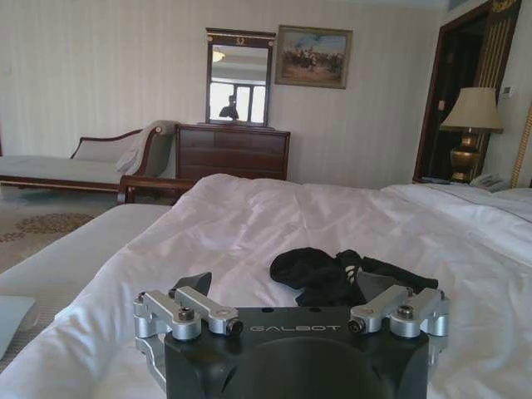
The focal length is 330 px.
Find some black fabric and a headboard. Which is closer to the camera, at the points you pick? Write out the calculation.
Black fabric: pixel (309, 269), depth ≈ 67.2 cm
Headboard: pixel (243, 151), depth ≈ 333.3 cm
Comparison: 67.2 < 333.3
Answer: black fabric
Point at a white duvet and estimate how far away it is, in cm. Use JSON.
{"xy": [231, 224], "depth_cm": 103.0}
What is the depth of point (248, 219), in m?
1.110
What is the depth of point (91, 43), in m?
3.511
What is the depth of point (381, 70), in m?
3.634
